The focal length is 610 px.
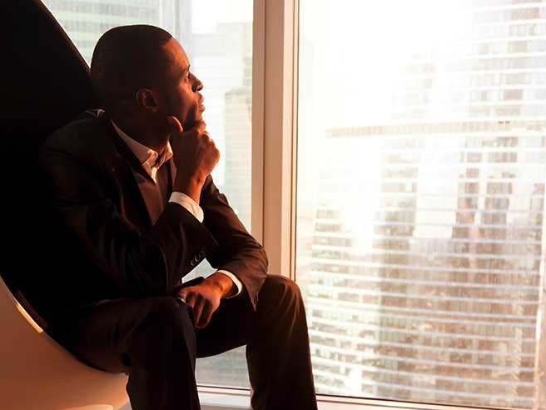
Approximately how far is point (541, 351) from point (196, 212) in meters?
1.26

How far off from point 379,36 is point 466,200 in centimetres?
55

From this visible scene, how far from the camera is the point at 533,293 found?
179 centimetres

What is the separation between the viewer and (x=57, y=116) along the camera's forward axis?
1.28 metres

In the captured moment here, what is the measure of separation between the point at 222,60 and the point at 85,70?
0.67 meters

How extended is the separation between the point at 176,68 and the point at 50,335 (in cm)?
51

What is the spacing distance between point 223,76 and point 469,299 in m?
1.01

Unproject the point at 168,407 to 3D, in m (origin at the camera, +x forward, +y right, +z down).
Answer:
(0.92, -0.15, 0.30)

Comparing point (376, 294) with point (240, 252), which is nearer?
point (240, 252)

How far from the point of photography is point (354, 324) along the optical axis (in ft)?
6.34

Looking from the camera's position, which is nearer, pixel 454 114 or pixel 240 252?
pixel 240 252

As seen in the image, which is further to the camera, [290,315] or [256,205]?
[256,205]

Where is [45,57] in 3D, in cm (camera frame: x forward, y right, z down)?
(126, -46, -30)

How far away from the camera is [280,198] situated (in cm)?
183

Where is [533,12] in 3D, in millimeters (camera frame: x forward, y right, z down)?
(1735, 749, -552)

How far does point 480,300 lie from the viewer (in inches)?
71.9

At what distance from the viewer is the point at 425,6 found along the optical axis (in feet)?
5.88

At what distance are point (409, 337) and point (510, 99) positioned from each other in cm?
78

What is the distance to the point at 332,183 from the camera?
1905 mm

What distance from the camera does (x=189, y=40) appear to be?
1.92 meters

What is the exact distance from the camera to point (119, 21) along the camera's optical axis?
6.39 feet
